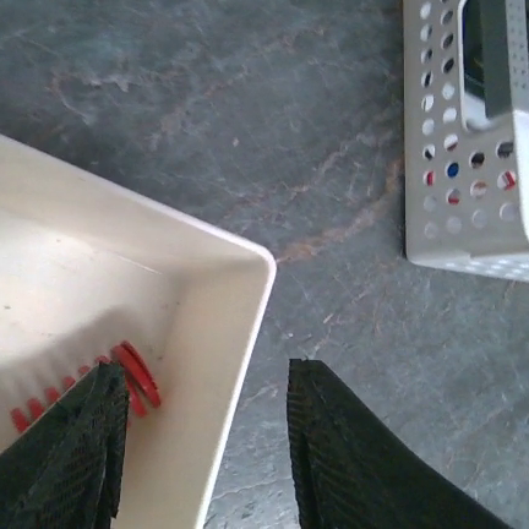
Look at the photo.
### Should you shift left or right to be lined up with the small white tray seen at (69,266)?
left

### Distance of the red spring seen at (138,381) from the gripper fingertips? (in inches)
3.8

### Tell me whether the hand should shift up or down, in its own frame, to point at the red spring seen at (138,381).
down

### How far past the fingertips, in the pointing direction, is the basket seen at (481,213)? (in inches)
5.4

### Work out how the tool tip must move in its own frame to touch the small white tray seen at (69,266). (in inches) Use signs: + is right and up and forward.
(-2.5, -1.1, +4.4)

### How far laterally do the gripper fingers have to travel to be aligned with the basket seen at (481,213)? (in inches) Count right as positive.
+5.0

